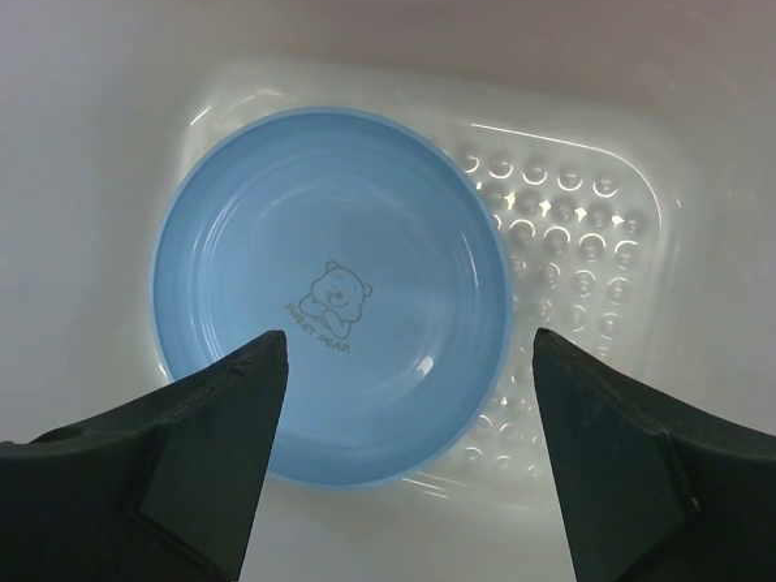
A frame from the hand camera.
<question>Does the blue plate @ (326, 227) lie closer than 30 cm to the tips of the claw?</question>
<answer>yep</answer>
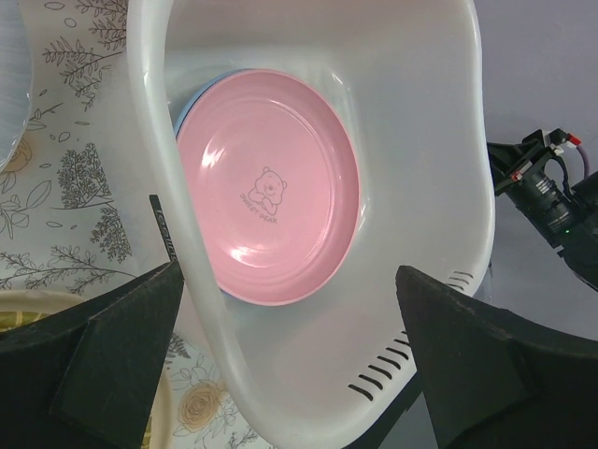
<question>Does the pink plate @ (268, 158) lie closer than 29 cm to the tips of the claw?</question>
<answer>yep</answer>
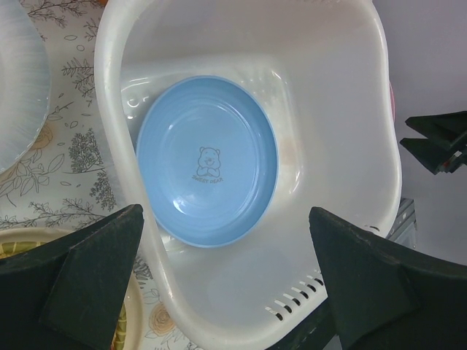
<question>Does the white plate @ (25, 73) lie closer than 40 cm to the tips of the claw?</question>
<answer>yep</answer>
